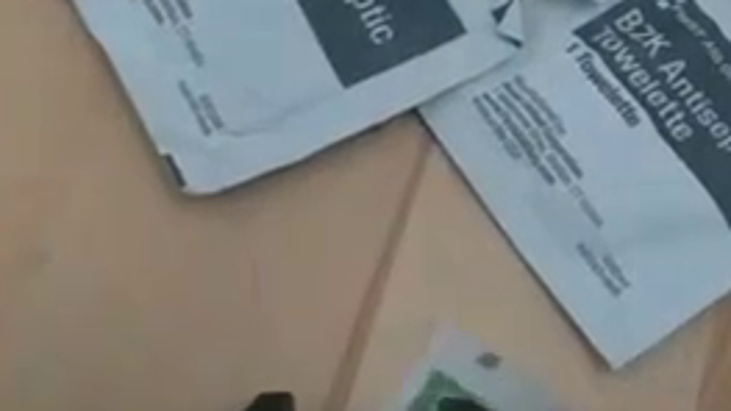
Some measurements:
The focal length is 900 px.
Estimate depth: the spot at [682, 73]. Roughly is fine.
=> Looks like 5 in.
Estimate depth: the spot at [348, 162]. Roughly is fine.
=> Looks like 5 in.
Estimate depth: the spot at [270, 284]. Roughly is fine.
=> Looks like 5 in.
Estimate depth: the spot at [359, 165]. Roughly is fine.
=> Looks like 5 in.
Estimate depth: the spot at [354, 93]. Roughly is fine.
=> Looks like 5 in.
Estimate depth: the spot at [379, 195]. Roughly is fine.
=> Looks like 5 in.
